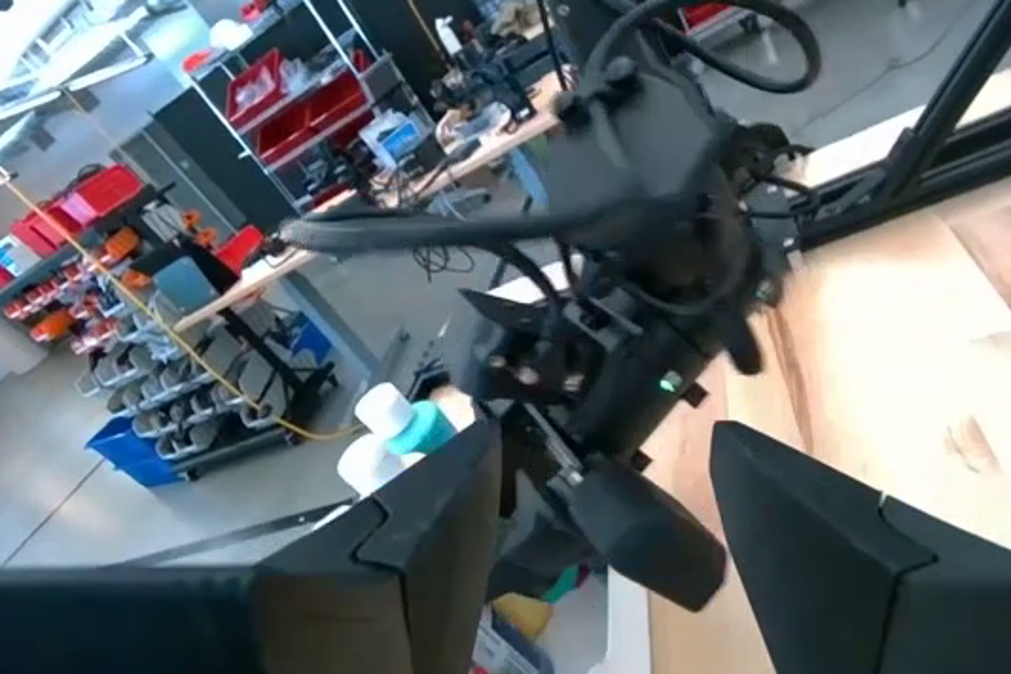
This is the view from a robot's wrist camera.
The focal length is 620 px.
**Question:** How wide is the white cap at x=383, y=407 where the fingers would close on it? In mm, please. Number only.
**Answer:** 31

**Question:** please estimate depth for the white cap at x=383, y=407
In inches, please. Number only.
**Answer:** 14.1

